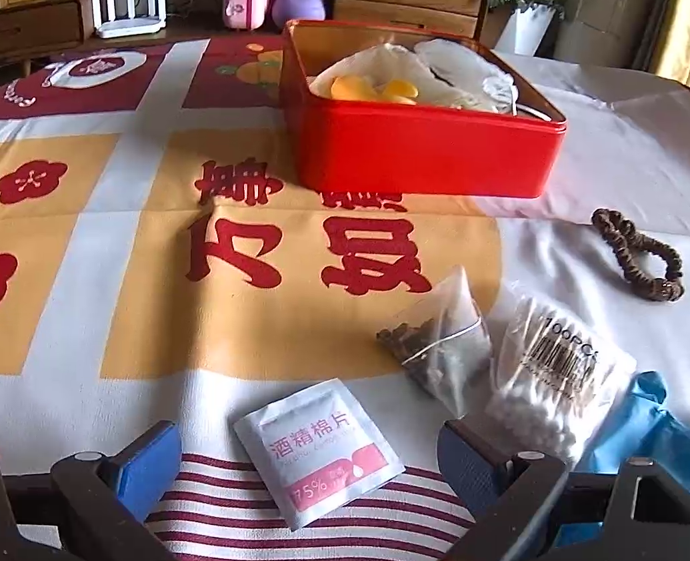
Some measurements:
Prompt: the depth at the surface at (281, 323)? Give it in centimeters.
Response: About 22.9 cm.

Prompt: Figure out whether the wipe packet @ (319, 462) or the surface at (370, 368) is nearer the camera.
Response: The wipe packet @ (319, 462).

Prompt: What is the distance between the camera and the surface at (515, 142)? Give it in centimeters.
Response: About 30.5 cm.

